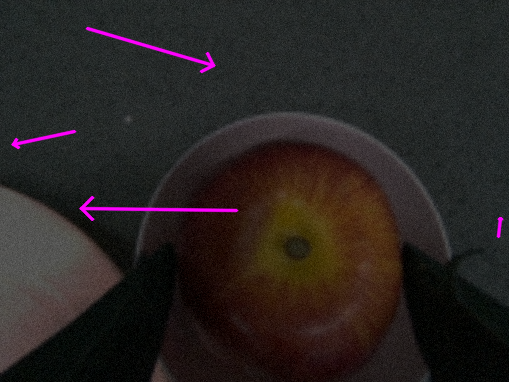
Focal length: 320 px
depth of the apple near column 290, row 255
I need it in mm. ~85 mm.
